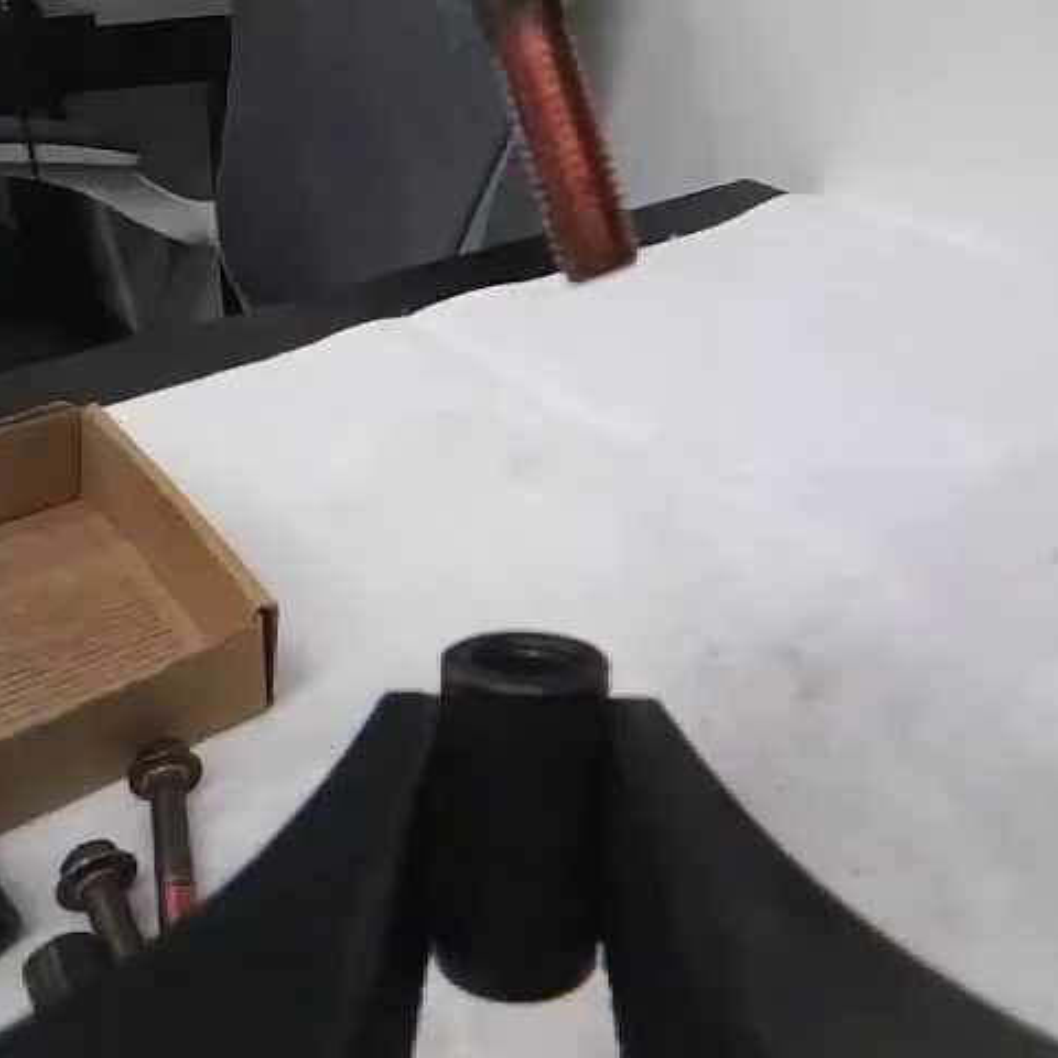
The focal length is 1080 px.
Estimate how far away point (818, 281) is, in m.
0.69
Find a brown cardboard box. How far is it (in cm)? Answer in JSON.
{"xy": [188, 563], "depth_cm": 37.1}
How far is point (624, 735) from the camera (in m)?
0.10
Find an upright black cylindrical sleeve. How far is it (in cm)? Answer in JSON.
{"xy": [519, 838], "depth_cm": 10.4}
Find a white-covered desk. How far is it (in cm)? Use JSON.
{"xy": [860, 441], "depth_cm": 51.5}
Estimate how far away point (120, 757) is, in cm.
31.6
